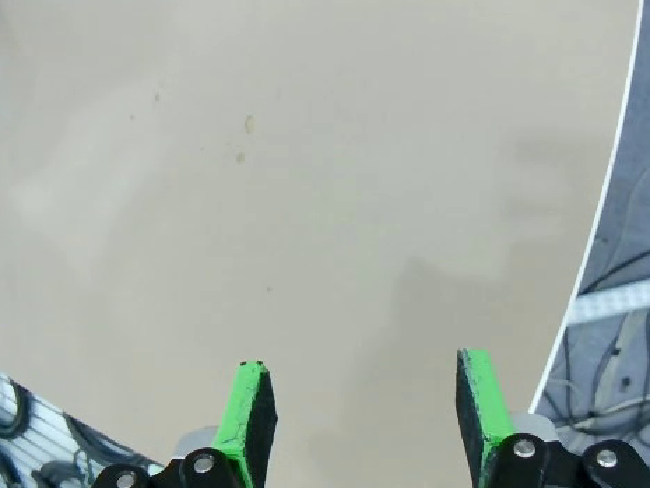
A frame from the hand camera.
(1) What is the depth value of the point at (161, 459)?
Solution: It's about 39.5 cm away.
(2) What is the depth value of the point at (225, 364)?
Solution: It's about 35.7 cm away.
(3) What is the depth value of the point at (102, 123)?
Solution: It's about 36.1 cm away.
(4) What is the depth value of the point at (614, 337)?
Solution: It's about 107.5 cm away.
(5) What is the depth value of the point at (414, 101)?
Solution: It's about 29.2 cm away.
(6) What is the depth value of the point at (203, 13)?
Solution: It's about 32.3 cm away.
